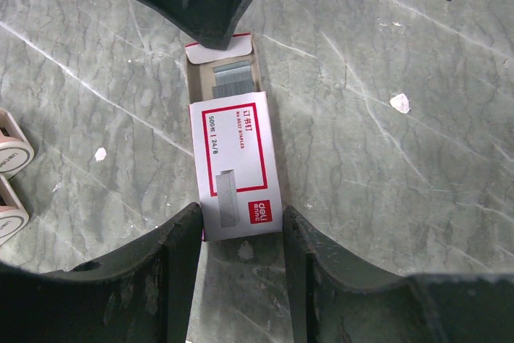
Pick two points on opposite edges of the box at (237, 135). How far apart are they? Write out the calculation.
Physical size ≈ 3.8 cm
Opposite edges: (193, 141), (270, 131)
Size in the image = √((270 - 193)² + (141 - 131)²) = 78 px
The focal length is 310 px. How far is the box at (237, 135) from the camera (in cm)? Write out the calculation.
Distance = focal length · physical size / size in the image = 310 · 3.8 / 78 = 15.1 cm
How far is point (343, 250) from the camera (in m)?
0.09
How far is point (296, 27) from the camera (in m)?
0.17
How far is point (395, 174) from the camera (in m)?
0.15
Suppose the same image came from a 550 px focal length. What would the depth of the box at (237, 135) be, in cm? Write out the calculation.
Distance = focal length · physical size / size in the image = 550 · 3.8 / 78 = 26.8 cm
